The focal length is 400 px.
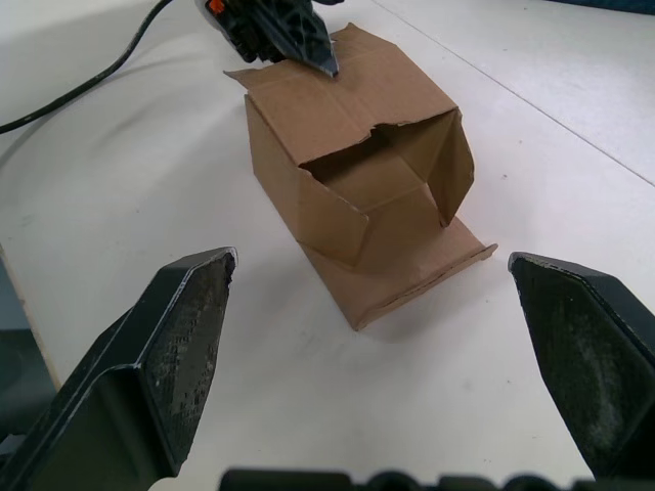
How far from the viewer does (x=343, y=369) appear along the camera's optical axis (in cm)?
18.9

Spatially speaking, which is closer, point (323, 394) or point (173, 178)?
point (323, 394)

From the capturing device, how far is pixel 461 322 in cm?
20.4

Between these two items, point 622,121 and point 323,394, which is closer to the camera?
point 323,394

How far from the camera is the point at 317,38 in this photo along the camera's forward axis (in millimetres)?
219

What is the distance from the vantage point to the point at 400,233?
9.23 inches

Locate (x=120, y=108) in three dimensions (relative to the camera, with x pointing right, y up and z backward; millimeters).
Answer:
(-152, 97, -289)

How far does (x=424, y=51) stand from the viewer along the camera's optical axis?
1.187 ft

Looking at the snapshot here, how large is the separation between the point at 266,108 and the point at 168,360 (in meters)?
0.165

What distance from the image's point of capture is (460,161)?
0.692 ft

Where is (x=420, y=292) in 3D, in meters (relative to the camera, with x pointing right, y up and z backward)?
(0.049, -0.026, -0.214)

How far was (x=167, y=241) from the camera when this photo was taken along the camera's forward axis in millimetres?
228

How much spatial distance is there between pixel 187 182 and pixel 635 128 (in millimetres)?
344

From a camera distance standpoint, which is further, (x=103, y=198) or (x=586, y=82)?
(x=586, y=82)

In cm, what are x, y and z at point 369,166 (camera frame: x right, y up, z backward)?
(2.7, 5.0, -26.2)

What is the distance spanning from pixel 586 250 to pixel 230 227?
0.700ft

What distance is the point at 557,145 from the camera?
11.71 inches

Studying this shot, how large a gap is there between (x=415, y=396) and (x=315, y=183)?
0.351ft

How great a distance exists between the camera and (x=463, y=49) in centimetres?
36.7

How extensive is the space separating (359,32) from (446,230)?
131 mm

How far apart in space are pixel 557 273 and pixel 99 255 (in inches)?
8.82

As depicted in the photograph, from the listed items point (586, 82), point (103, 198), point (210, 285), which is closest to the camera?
point (210, 285)

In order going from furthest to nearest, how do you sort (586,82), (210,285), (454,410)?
(586,82) > (454,410) > (210,285)
